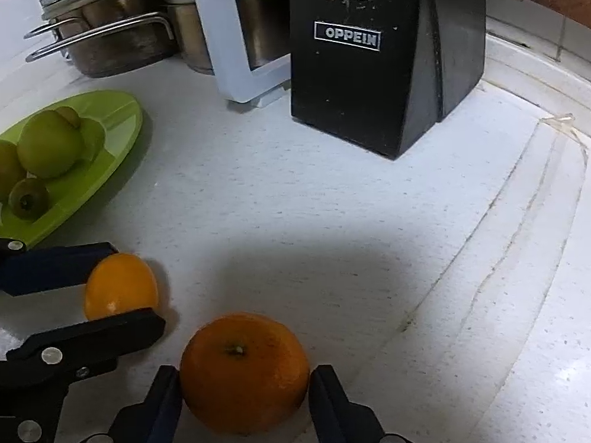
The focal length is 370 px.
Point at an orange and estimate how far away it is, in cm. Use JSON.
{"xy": [244, 366], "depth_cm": 10.2}
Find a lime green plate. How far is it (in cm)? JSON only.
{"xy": [113, 113], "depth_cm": 25.9}
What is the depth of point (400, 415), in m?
0.117
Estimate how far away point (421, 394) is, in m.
0.120
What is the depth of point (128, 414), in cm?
9.0
